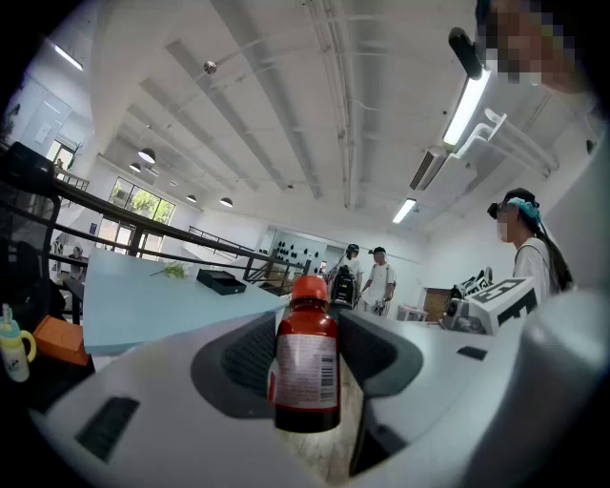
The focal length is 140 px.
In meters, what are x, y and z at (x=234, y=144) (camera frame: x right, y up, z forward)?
(-2.024, 2.873, 3.405)

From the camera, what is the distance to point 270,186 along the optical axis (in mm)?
5438

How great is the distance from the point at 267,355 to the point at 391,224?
529.8cm

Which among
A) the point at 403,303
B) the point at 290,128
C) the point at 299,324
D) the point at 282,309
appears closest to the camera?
the point at 299,324

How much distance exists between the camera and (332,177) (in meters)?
3.912

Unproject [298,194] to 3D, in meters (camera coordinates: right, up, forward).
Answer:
(-0.269, 1.950, 5.491)

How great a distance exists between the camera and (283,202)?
18.473 feet

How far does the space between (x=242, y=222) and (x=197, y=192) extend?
2.937m

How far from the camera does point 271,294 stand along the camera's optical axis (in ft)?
3.943

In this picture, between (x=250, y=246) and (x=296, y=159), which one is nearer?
(x=296, y=159)

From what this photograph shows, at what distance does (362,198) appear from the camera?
424.1 centimetres

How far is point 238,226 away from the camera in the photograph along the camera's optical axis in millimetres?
5854

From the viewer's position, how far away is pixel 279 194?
573.4cm

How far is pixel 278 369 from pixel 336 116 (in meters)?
2.866

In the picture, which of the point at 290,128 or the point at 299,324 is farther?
the point at 290,128

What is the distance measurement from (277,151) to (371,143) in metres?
2.435

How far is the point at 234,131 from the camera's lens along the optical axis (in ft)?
9.167

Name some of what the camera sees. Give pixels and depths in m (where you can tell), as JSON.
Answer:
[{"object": "bottle", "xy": [306, 357], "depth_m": 0.074}, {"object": "box", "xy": [221, 282]}]
